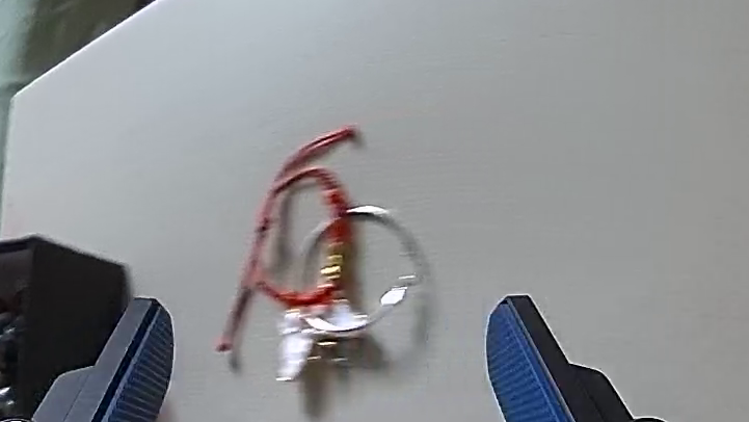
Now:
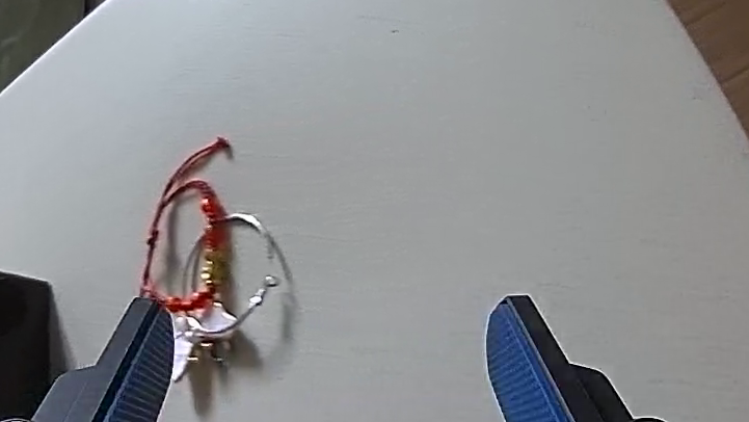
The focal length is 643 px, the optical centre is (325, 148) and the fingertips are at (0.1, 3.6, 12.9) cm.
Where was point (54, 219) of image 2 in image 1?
[130, 197]
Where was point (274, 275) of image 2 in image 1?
[412, 274]
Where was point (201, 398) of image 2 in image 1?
[313, 400]
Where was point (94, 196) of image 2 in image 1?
[186, 177]
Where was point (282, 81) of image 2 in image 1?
[420, 74]
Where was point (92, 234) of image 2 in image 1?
[181, 216]
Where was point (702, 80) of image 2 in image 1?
out of view
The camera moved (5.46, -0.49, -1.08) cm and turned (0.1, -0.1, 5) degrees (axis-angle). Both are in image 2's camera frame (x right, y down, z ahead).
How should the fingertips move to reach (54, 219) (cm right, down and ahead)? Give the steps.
Same point in image 1: (130, 197)
Lens distortion: too large to triangulate
Depth by eye: about 33.3 cm
Right of the camera: about -15.0 cm
Down from the camera: about 4.0 cm
From the fingertips = (right, down, depth) - fingertips = (-15.0, 4.0, 33.3) - (0.1, 3.6, 12.9) = (-15.1, 0.4, 20.4) cm
Would closing now pinch that exact spot? no
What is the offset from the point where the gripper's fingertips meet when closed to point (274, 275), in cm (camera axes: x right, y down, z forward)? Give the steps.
Same point in image 1: (412, 274)
Lens distortion: small
With the camera's turn undone = (412, 274) rotated by (-0.1, 0.1, -5) degrees = (424, 267)
Parallax in x = 424 - 274 = 150 px
Pixels from centre = 424 - 325 = 99 px
Depth = (focal length * move right - pixels from centre * move ahead) / parallax = (643 * 5.46 - 99 * (-1.08)) / 150 = (3510.78 - (-106.92)) / 150 = 3617.7 / 150 = 24.1 cm
Right of the camera = (x - centre x) * depth / focal length = (274 - 325) * 24.1 / 643 = -1.9 cm
Down from the camera = (y - centre y) * depth / focal length = (275 - 148) * 24.1 / 643 = 4.8 cm
From the fingertips = (right, down, depth) - fingertips = (-1.9, 4.8, 24.1) - (0.1, 3.6, 12.9) = (-2.0, 1.2, 11.2) cm
Would closing now pinch that exact spot? no
